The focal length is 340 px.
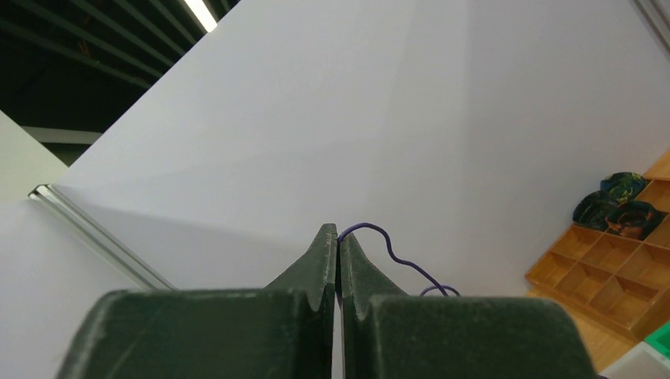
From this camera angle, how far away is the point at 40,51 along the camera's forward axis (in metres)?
2.047

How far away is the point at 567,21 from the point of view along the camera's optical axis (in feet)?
2.515

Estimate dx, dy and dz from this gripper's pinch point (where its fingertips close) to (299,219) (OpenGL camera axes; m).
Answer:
(-0.091, -0.040, -0.593)

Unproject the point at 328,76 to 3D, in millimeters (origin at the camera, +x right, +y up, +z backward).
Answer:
(-27, 245, -714)

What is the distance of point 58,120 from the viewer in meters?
2.522

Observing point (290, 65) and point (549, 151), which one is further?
point (549, 151)

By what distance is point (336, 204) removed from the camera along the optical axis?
750 millimetres

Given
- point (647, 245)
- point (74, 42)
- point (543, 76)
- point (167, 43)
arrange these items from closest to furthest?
point (647, 245) → point (543, 76) → point (74, 42) → point (167, 43)

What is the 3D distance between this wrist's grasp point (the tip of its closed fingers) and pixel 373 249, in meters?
0.640

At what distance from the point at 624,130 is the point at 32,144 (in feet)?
6.239

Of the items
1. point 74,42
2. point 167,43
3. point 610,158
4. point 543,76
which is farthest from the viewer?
point 167,43

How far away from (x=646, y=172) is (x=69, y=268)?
4.202ft

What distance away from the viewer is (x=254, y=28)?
683 mm

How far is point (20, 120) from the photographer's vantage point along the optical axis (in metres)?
2.256

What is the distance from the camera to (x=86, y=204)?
0.679 m

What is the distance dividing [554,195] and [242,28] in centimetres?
80.2

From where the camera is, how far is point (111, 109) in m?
2.922

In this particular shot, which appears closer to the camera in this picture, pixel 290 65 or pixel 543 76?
pixel 290 65

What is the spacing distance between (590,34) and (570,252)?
0.509 meters

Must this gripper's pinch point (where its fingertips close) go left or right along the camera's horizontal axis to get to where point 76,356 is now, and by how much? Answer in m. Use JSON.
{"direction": "left", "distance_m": 0.024}

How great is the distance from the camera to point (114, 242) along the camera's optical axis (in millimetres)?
687

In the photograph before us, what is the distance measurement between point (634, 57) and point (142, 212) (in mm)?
1168

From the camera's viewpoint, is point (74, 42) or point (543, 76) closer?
point (543, 76)

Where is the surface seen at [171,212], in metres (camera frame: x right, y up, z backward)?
(-0.353, -0.041, -0.705)

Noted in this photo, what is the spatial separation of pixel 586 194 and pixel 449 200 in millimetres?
357

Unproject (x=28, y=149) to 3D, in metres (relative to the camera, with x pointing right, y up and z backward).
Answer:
(-1.140, 0.158, -1.228)

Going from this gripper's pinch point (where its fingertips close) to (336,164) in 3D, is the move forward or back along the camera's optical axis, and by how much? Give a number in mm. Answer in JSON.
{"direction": "forward", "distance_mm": 590}
